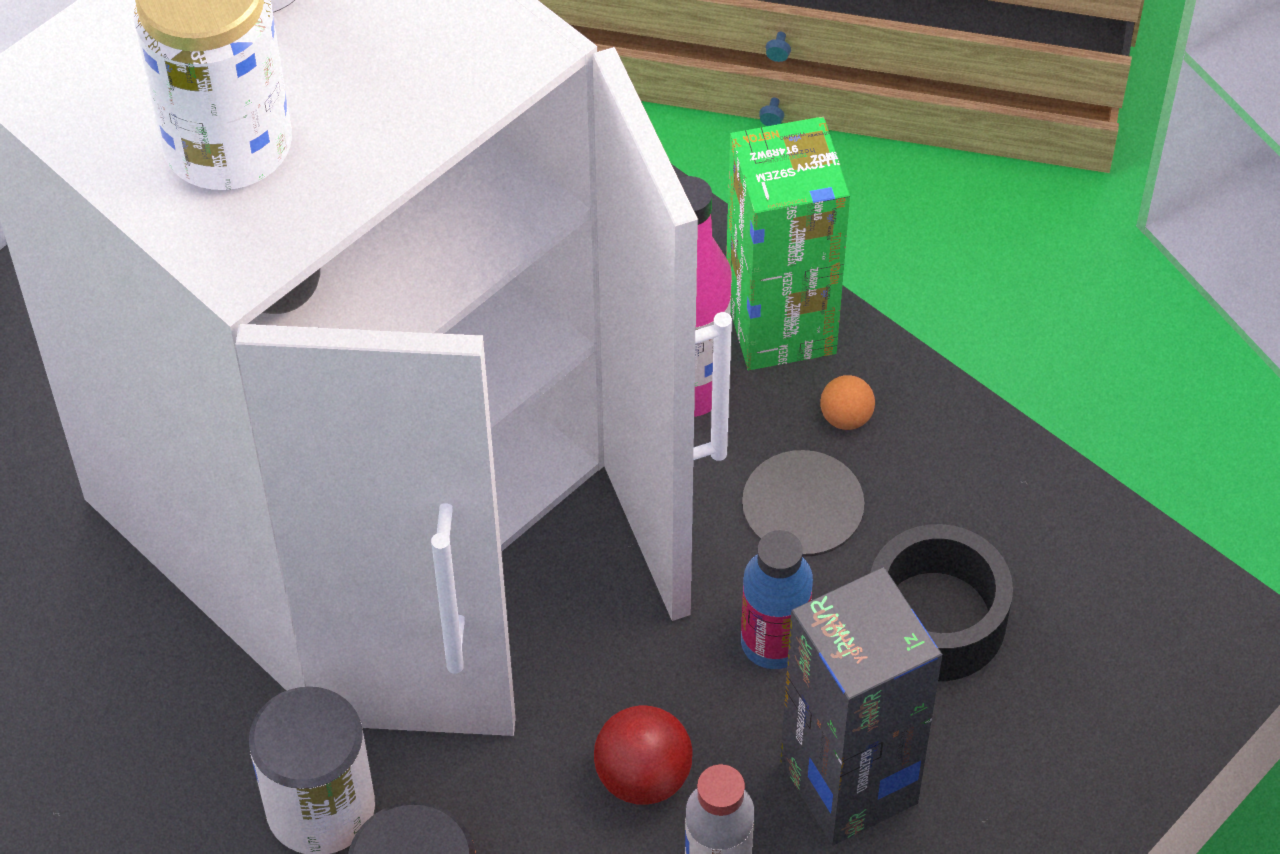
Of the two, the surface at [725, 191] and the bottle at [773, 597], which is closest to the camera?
the bottle at [773, 597]

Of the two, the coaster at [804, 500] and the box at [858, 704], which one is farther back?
the coaster

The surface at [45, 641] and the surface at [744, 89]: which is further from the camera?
the surface at [744, 89]

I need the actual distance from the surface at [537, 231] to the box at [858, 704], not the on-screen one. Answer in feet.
1.2 ft

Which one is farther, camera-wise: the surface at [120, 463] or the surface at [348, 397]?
the surface at [120, 463]

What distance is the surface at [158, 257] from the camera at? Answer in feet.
5.7 ft

